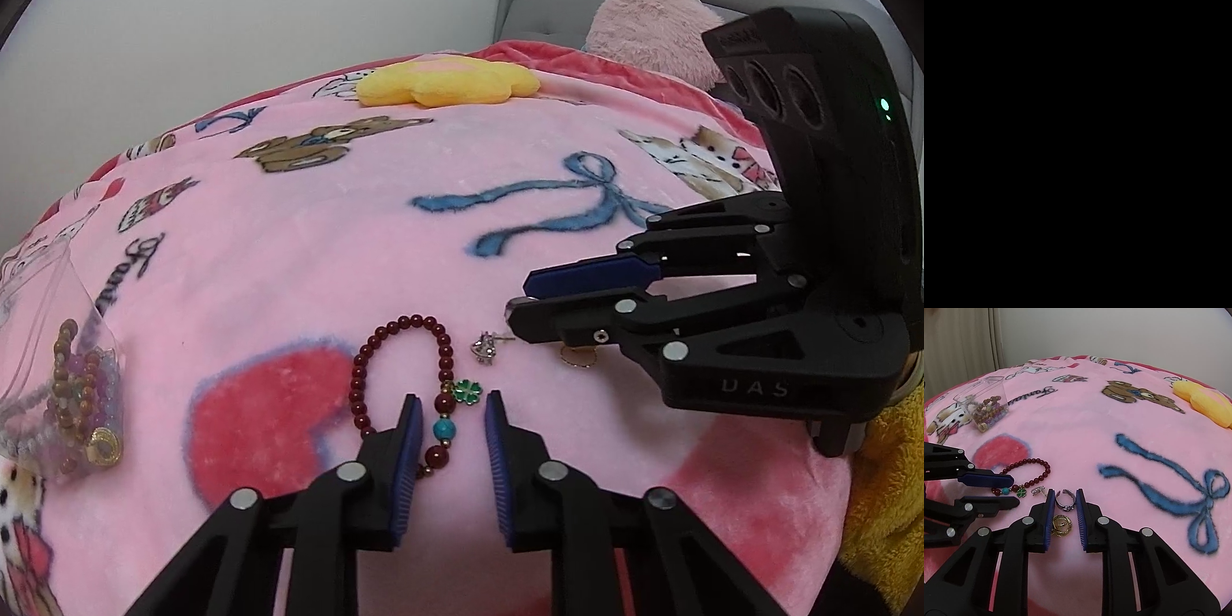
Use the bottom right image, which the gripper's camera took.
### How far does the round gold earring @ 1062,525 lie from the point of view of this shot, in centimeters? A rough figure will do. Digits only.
11

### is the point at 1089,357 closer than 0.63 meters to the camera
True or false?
false

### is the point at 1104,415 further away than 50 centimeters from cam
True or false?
false

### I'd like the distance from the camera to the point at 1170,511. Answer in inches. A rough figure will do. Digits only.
5

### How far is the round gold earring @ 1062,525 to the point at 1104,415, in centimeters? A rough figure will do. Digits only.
19

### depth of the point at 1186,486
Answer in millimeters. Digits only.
133

